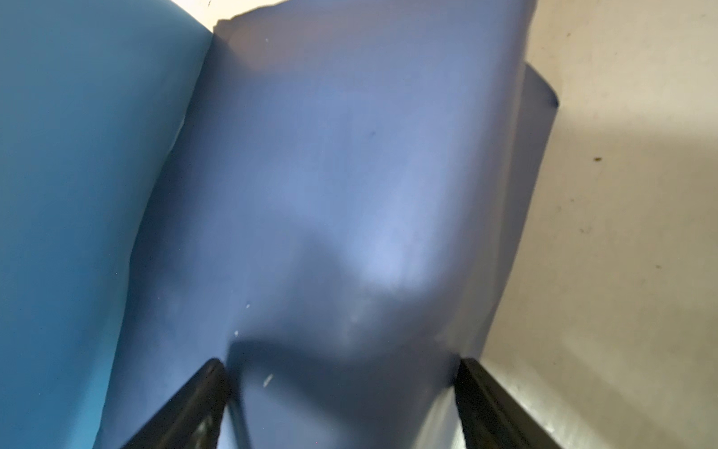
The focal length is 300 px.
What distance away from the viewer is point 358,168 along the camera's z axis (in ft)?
0.23

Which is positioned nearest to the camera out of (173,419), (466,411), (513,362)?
(173,419)

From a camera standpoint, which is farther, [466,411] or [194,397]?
[466,411]

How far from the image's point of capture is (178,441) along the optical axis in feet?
0.21

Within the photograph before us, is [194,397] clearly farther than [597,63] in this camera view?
No

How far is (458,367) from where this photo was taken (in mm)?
100

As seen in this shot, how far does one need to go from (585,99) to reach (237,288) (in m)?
0.13

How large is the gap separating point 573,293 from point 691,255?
0.03m

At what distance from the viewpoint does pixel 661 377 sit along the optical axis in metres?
0.09

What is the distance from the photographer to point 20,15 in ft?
0.26

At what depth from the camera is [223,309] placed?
3.99 inches

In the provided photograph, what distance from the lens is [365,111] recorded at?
0.07 m

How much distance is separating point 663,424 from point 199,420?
126 mm

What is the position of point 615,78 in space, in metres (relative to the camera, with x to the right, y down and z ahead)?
(0.083, -0.045, 0.100)

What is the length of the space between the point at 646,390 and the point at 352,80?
0.12 metres

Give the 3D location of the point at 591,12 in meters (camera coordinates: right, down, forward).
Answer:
(0.079, -0.068, 0.103)

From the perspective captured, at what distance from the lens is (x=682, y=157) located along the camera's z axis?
0.09 meters

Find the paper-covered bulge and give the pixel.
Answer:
(345, 221)
